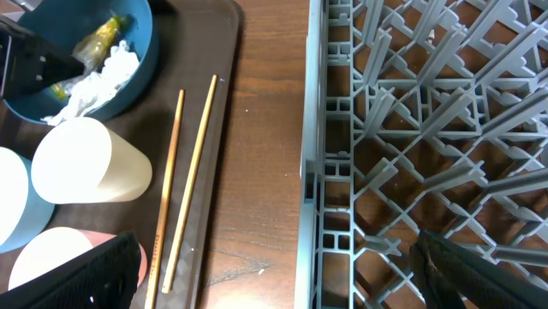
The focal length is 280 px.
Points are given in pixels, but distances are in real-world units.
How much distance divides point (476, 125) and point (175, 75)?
1.087 ft

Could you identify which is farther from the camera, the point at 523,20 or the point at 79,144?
the point at 523,20

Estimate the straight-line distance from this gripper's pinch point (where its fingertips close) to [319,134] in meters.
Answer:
0.13

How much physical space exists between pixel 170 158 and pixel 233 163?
0.238 ft

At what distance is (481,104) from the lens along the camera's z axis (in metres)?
0.27

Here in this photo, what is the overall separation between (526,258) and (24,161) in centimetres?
46.3

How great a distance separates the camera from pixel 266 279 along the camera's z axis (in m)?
0.27

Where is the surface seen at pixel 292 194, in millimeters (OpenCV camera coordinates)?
(22, 42, 287)

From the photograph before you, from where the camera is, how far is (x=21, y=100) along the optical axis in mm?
320

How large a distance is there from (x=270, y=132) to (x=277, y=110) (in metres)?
0.03

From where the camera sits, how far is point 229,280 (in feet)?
0.90

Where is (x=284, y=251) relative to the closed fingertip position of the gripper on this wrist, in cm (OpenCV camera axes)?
(1.3, 6.2, 17.8)

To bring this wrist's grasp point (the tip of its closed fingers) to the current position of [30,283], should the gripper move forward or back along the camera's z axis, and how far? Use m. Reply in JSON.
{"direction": "back", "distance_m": 0.034}

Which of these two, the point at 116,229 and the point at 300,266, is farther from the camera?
the point at 116,229

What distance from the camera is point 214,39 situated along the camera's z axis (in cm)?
35.3

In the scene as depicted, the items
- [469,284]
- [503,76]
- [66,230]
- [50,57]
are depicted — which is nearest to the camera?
[469,284]

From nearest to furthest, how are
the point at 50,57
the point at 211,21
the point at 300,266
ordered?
the point at 300,266
the point at 50,57
the point at 211,21

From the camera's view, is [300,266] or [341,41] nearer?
[300,266]

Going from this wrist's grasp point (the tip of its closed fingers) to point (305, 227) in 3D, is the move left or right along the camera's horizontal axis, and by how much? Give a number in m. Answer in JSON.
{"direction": "right", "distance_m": 0.022}

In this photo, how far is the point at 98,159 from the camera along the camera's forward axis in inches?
9.18

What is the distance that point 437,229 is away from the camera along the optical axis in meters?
0.26

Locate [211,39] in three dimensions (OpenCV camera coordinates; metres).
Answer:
(-0.076, -0.145, 0.353)

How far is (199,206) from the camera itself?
0.30 m

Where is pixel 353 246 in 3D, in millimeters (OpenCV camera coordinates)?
(73, 83, 248)

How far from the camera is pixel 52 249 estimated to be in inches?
8.46

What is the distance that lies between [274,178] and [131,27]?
0.28 metres

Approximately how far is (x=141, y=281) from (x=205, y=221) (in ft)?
0.29
